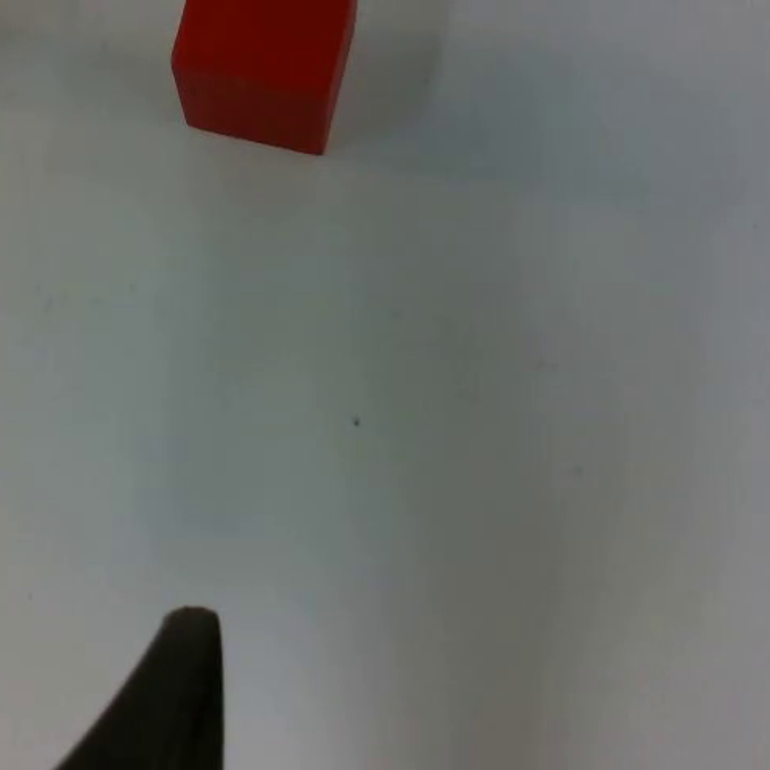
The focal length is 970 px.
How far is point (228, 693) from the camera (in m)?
0.315
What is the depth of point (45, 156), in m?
0.344
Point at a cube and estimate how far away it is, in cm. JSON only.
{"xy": [259, 64], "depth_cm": 29.5}
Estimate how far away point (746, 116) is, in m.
0.334
